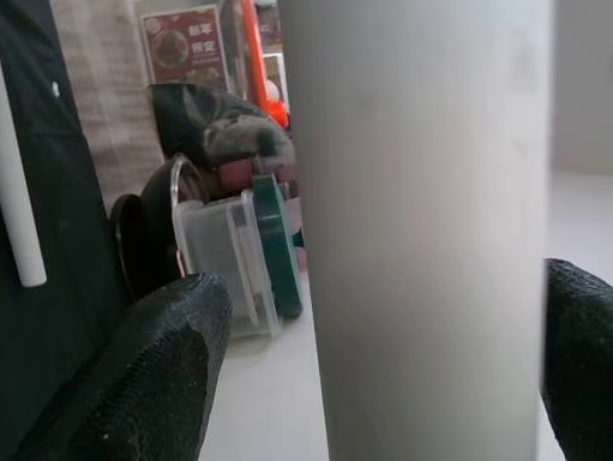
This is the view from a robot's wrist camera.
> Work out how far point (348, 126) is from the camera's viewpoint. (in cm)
Looks like 6.5 cm.
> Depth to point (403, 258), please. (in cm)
Roughly 6.5 cm.
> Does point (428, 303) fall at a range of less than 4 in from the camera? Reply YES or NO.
YES.
